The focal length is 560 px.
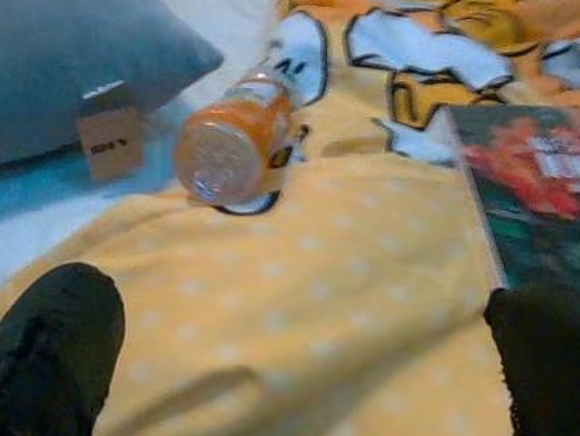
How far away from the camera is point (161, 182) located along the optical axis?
16.78 inches

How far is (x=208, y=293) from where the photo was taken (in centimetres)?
28.4

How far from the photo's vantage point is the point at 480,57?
507 mm

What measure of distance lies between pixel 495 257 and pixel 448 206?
40 millimetres

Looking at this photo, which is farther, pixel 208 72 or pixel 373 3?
pixel 373 3

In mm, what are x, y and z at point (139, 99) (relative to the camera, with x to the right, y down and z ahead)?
(-105, -81, 389)

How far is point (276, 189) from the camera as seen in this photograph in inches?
13.14

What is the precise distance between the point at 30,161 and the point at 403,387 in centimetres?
34.5

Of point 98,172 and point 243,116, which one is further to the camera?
point 98,172

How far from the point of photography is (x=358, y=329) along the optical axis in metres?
0.259

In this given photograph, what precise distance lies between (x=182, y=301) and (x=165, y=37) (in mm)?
199

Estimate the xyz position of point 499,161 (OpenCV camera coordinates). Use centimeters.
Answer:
(13.9, -3.7, 38.2)

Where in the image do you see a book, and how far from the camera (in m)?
(575, 206), 0.352 m

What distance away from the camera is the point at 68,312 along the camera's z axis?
0.082 meters

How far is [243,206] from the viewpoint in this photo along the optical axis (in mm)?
325

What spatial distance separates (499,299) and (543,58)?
540 millimetres

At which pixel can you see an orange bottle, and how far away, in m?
(227, 149), 0.317 m

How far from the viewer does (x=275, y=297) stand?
0.271 metres

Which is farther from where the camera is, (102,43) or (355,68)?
(355,68)
